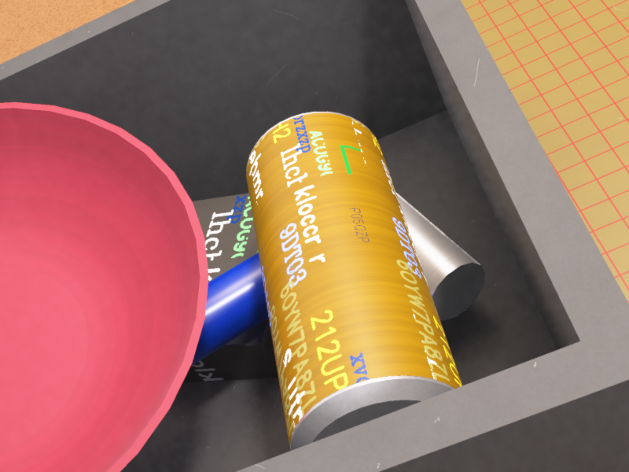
the point at <492, 135> depth from viewpoint:
266 millimeters
the point at <360, 380> depth from viewpoint:
246 millimeters
the can seen at <341, 279> depth from viewpoint:
273 millimeters
